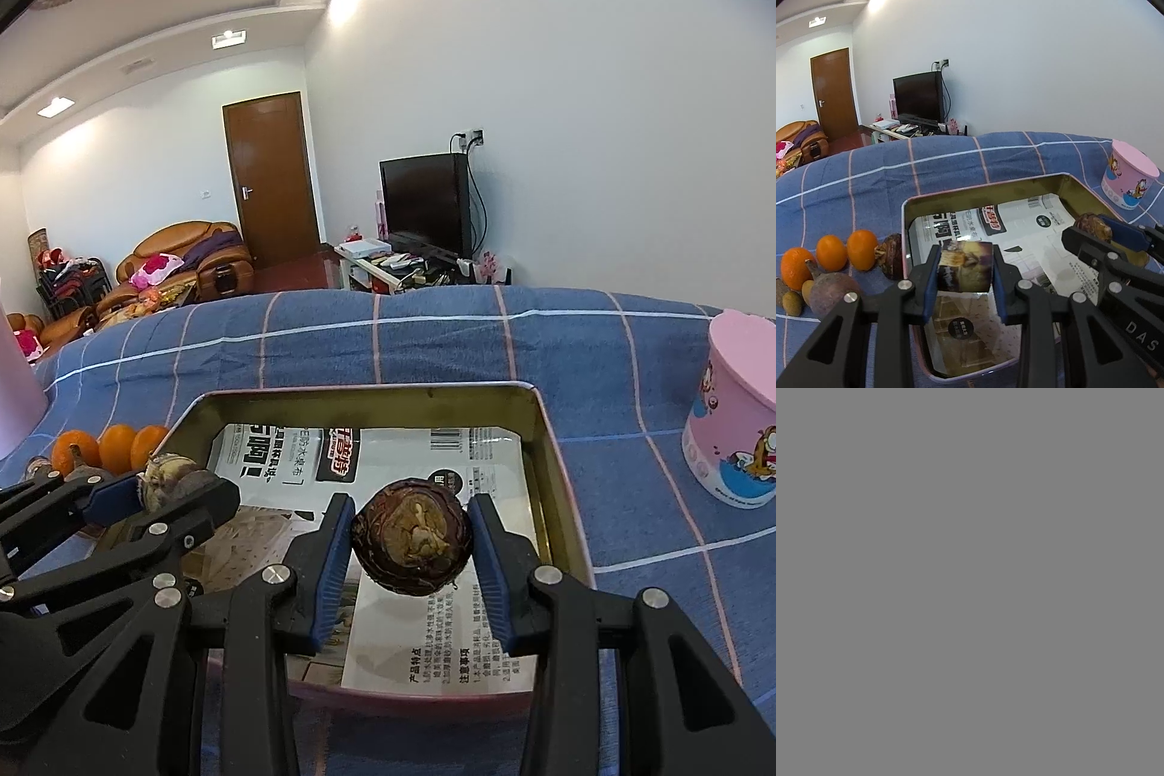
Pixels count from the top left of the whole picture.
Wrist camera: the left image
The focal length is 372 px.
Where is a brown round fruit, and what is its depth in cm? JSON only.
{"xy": [411, 545], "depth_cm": 10.0}
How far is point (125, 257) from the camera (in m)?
2.789
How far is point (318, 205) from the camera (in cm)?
367.7
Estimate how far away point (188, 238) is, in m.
2.909
